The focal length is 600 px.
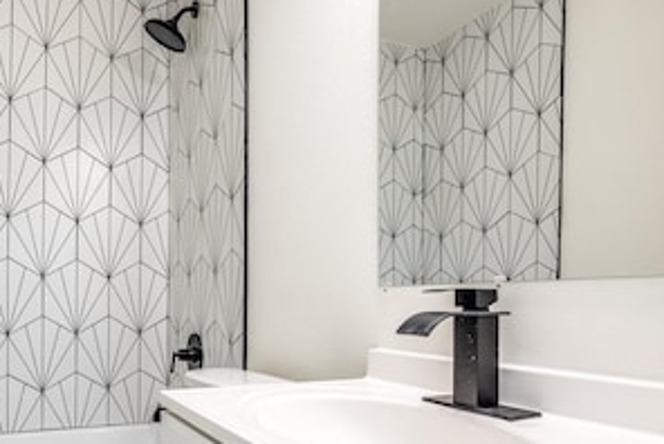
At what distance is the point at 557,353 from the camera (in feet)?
3.03

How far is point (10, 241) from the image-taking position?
7.32ft

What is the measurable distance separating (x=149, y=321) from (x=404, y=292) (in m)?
1.60

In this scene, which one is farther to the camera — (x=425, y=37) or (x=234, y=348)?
(x=234, y=348)

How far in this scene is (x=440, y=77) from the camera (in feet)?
4.01

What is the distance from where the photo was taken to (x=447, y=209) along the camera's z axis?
1.19 metres

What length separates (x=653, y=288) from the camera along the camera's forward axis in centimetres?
83

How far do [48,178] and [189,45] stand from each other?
77 cm

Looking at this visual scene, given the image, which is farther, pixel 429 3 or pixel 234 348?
pixel 234 348

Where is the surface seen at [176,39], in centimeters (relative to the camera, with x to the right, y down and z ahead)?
(-61, -68, 236)

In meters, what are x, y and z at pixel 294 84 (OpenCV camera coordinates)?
(-0.11, -0.35, 1.66)

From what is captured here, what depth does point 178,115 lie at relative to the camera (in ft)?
8.42

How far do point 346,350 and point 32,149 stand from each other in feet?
5.42

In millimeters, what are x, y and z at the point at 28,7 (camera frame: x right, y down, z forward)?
(-1209, -833, 2385)

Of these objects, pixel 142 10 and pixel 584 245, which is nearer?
pixel 584 245

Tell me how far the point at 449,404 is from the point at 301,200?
779 millimetres

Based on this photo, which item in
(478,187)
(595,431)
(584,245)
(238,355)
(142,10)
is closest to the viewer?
(595,431)

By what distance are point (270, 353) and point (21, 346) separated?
47.2 inches

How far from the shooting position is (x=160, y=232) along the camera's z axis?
2.57 metres

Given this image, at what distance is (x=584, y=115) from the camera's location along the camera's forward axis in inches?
38.1

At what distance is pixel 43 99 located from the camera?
2.37m

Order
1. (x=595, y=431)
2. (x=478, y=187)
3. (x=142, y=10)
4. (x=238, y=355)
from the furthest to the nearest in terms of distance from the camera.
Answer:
(x=142, y=10)
(x=238, y=355)
(x=478, y=187)
(x=595, y=431)

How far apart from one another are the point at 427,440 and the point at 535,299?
10.7 inches
